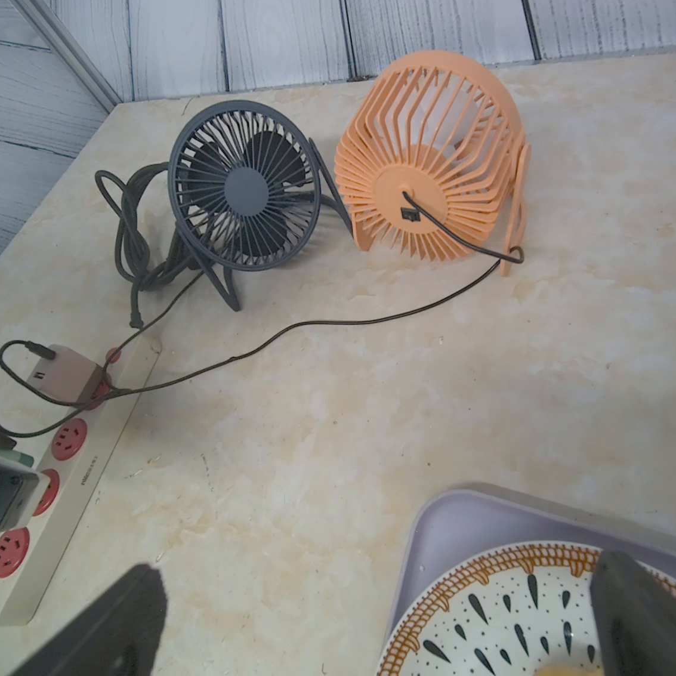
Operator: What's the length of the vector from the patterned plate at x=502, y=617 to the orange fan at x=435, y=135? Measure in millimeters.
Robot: 283
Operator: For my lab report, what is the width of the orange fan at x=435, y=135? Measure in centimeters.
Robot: 14.4
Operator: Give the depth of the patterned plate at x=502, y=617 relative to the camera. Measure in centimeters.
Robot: 21.7
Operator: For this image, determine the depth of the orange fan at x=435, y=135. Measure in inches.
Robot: 11.1
